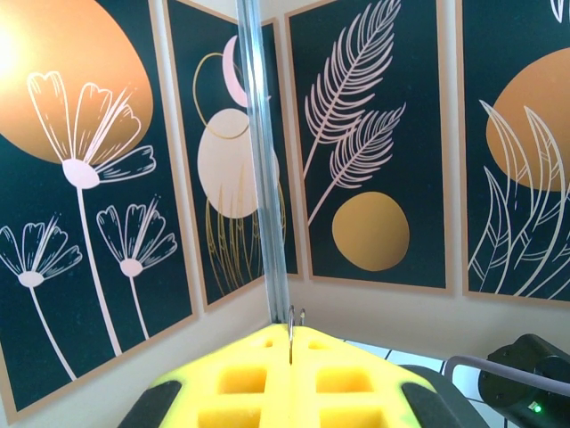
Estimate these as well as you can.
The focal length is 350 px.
The surface at (358, 69) further away than the surface at (48, 90)? Reply YES or NO.
YES.
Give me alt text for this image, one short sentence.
A yellow gripper points toward a room corner decorated with dark botanical art panels.
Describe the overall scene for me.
Dark teal botanical panels with pale line-art flowers, leaves and gold shapes hang on two cream walls that meet in a corner. A shiny metal post stands in front of the corner, and a bright yellow gripper-like part pokes up from the bottom. At the lower right there's a dark device with a small green light next to a white tiled surface.
Give the 3D distance separating the surface at (358, 69) and the aluminium corner post seen at (263, 160). Give it in m.
0.301 meters.
I'm trying to figure out if the aluminium corner post seen at (263, 160) or the surface at (166, 71) is closer to the camera. Which?
The surface at (166, 71).
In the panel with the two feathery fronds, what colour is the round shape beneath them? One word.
Gold
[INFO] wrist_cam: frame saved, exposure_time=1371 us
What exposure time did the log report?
The log reported an exposure time of 1371 us.
Depth estimate for the surface at (375, 152), please. Give it in m.
0.746 meters.
